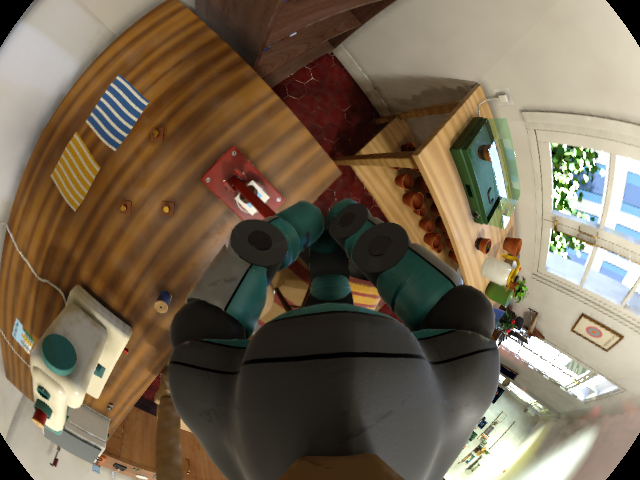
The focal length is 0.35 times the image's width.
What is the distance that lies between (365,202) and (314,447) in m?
1.529

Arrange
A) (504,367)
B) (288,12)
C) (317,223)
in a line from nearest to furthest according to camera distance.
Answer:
(317,223), (288,12), (504,367)

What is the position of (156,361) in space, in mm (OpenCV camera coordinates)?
(-479, 356, 469)

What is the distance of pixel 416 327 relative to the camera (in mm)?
62

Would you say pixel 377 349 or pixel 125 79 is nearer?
pixel 377 349

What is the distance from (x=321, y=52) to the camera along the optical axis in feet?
3.243

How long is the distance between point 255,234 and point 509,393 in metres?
8.741

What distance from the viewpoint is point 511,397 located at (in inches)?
157.42

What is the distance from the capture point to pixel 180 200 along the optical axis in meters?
0.409

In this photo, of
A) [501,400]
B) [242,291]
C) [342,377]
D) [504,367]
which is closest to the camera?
[342,377]

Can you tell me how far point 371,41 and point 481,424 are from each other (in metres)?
8.998

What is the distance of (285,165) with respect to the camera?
0.480 m

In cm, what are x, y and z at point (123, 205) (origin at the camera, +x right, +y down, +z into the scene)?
(-41.2, -7.2, 34.1)

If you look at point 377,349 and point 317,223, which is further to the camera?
point 317,223

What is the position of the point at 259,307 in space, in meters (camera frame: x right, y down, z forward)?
(-0.020, 0.022, 0.070)

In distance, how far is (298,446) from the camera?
0.071ft

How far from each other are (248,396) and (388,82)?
1439 millimetres

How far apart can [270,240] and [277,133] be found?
1.449ft

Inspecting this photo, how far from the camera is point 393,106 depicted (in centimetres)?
118.9

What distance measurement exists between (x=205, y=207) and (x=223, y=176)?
78 millimetres

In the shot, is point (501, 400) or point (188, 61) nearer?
point (188, 61)

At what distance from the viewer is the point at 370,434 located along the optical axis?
22 mm

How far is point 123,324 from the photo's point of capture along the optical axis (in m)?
0.389
